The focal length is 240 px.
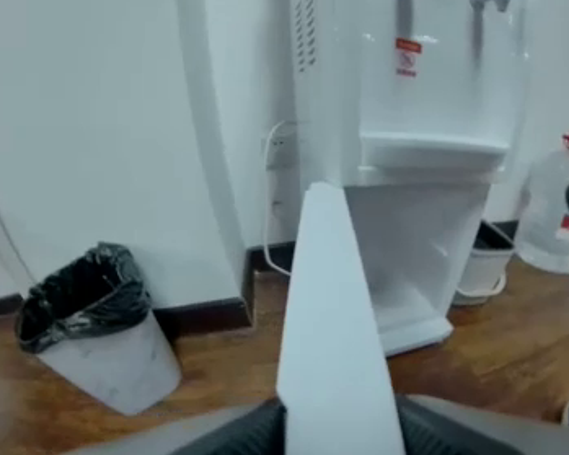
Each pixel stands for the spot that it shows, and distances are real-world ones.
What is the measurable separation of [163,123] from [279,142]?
0.317m

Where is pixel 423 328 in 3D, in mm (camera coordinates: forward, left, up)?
(441, -296, -209)

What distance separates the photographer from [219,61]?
55.6cm

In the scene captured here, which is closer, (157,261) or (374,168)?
(374,168)

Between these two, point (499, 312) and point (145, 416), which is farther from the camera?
point (499, 312)

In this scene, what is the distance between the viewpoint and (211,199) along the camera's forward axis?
45.1 centimetres

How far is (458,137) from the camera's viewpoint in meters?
0.271

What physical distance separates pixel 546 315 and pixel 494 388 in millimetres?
366

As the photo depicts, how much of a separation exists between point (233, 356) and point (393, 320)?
358 mm

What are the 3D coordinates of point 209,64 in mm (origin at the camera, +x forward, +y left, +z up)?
(530, 174, 374)

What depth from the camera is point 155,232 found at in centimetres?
45.6

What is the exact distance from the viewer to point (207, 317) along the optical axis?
20.96 inches

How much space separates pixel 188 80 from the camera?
0.372 meters

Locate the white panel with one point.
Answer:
(338, 356)

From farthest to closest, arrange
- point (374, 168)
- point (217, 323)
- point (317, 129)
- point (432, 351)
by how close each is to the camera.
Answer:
point (217, 323)
point (432, 351)
point (317, 129)
point (374, 168)

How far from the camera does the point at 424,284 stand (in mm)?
417

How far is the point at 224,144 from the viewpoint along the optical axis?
0.634 m

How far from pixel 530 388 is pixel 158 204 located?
844 millimetres
